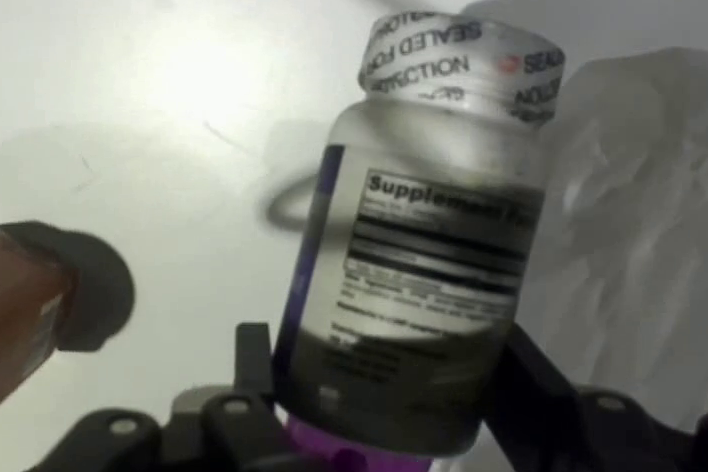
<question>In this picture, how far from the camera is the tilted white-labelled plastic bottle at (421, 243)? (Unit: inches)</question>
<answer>5.4 inches.</answer>
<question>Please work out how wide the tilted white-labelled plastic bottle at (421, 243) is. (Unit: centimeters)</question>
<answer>4.4 centimeters or so.</answer>
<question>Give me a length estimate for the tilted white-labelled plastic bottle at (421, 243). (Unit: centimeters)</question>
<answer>I make the tilted white-labelled plastic bottle at (421, 243) about 8.4 centimeters.</answer>
